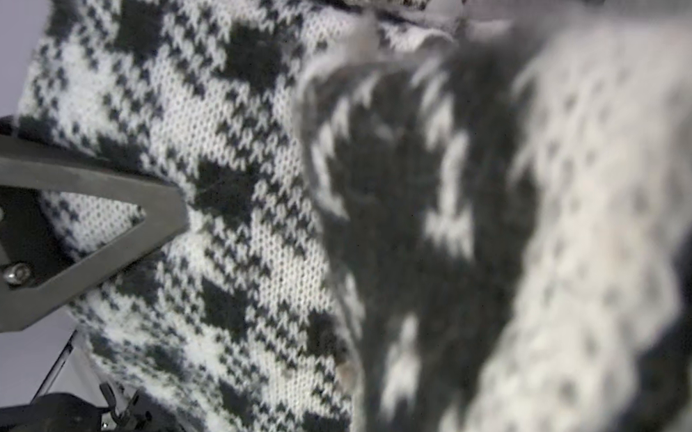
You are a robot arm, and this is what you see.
**how much deeper in the frame is the surface at x=156, y=304 than the surface at x=200, y=46**
2.8 centimetres

**quick q: the surface at x=244, y=386 under 30 centimetres from the cam? Return a boolean.**
true

**I'd like the distance from the camera to the surface at x=215, y=111.**
16.4 centimetres

